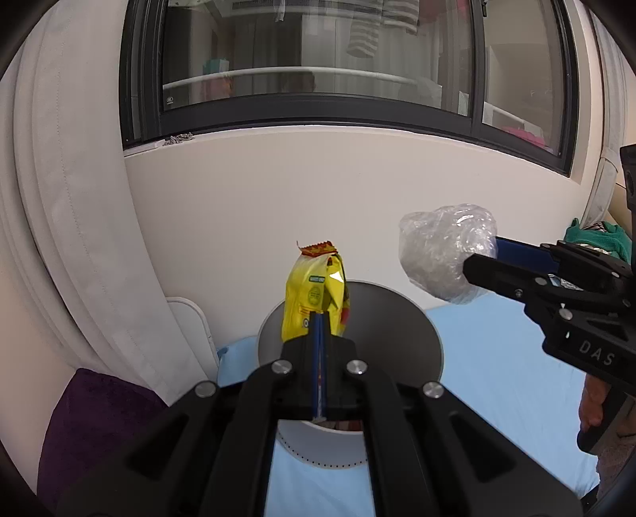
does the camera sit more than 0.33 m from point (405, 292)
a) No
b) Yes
b)
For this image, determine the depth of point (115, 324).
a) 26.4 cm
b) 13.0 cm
a)
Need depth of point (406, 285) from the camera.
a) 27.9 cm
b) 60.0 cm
b)
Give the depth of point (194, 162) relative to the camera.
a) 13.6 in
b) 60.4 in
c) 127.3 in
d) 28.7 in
a)
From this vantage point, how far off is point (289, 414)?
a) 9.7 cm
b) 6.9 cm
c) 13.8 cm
b)
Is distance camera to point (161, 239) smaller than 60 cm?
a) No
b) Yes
b)
